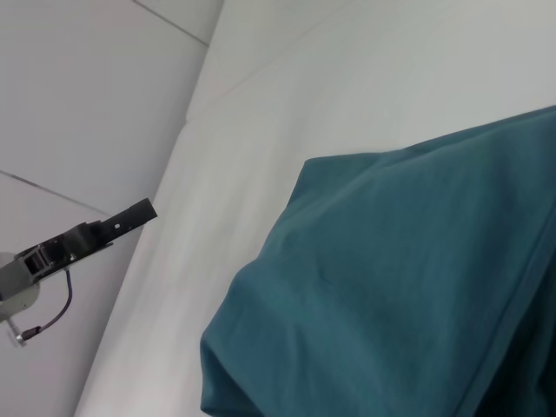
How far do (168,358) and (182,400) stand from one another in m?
0.081

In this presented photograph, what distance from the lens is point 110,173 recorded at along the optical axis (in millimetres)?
974

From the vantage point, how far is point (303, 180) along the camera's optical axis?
489 millimetres

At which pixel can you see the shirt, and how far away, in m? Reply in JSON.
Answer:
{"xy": [400, 287], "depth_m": 0.275}

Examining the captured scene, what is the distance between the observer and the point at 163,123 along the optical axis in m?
1.027

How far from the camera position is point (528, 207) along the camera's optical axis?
0.259m

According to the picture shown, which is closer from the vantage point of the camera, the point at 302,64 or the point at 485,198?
the point at 485,198

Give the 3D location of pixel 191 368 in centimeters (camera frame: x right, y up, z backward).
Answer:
(-9.4, -16.1, -54.2)

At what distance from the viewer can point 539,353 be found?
0.759ft

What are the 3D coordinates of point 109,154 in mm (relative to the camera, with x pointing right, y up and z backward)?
(-318, 105, -974)

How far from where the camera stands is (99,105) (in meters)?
0.967

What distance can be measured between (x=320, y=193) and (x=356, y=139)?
0.055 metres

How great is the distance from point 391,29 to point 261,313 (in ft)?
0.959

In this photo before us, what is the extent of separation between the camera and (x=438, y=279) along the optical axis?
0.264 meters

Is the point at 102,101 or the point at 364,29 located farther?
the point at 102,101

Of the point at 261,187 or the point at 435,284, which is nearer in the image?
the point at 435,284

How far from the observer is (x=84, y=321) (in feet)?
3.068

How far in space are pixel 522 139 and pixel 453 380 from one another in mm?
131
